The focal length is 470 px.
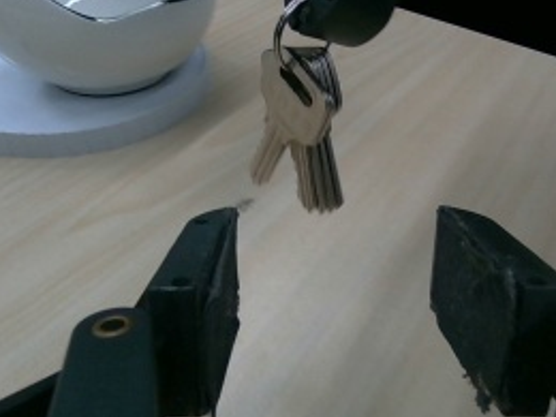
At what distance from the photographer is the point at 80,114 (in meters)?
0.259

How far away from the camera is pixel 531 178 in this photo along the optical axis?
0.260m

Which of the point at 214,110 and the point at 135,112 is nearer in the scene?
the point at 135,112

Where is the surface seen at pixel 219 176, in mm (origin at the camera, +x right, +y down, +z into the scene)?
(-31, -17, 248)

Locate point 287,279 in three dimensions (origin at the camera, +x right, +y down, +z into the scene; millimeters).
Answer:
(4, 31, 202)

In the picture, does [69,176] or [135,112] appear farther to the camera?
[135,112]

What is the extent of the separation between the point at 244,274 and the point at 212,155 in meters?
0.085

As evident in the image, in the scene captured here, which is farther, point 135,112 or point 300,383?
point 135,112

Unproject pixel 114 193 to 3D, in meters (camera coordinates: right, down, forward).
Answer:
(-0.081, -0.007, 0.235)

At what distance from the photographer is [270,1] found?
429mm

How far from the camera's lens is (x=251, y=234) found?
220 millimetres

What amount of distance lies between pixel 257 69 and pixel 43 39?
0.494 feet

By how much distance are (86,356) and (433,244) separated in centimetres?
18.7

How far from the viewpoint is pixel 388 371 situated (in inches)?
6.79

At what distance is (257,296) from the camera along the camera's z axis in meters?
0.195

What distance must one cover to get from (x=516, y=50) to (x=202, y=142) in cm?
29.1

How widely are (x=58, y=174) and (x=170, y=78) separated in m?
0.092

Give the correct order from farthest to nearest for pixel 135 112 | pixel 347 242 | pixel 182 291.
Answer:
pixel 135 112
pixel 347 242
pixel 182 291

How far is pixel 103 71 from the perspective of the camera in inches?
9.33

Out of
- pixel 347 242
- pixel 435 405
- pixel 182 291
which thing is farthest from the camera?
pixel 347 242

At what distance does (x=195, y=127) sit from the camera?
0.278 metres

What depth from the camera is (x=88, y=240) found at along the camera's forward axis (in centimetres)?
21.2

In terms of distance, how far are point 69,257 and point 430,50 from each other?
12.39 inches
